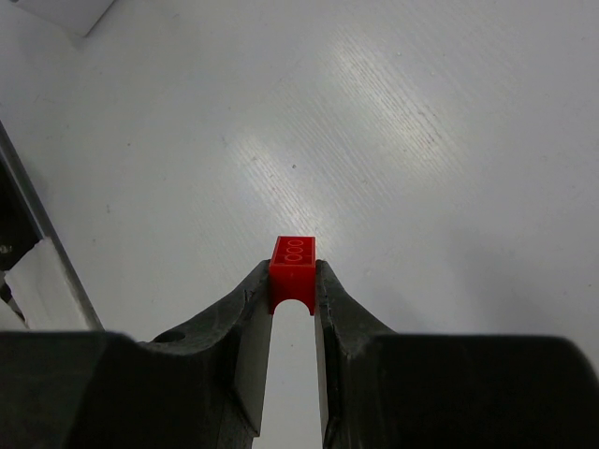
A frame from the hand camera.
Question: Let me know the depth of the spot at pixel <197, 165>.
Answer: 0.354 m

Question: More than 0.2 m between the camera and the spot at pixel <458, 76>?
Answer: Yes

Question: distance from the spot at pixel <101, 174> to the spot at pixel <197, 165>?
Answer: 0.131 m

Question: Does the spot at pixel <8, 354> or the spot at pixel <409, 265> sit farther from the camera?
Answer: The spot at pixel <409, 265>

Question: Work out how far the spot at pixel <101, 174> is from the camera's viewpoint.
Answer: 0.402 m

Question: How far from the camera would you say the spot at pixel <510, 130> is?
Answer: 0.255 m

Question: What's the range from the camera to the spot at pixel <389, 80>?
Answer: 0.287 m

